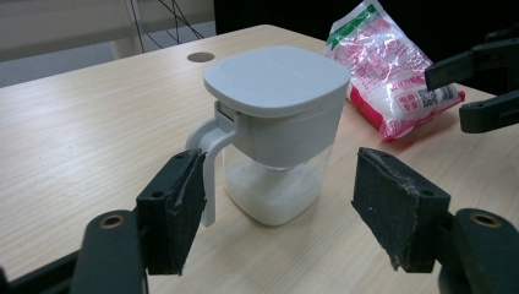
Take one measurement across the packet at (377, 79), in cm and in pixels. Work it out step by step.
Real size ≈ 11.4 cm
Edges: (352, 102), (416, 46)
Size in the image = √((416 − 352)² + (102 − 46)²) = 85 px
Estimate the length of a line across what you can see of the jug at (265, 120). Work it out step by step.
Real size ≈ 12.9 cm
Edges: (243, 210), (284, 46)
Size in the image = √((284 − 243)² + (210 − 46)²) = 169 px
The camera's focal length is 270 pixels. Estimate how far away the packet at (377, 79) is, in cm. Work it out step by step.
Distance = focal length × real size ÷ size in the image = 270 × 11.4 ÷ 85 = 36.2 cm
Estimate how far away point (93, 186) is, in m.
0.239
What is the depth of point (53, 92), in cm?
36.7
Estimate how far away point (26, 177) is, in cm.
24.4
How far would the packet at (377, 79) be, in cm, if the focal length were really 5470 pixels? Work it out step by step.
Distance = focal length × real size ÷ size in the image = 5470 × 11.4 ÷ 85 = 733.6 cm
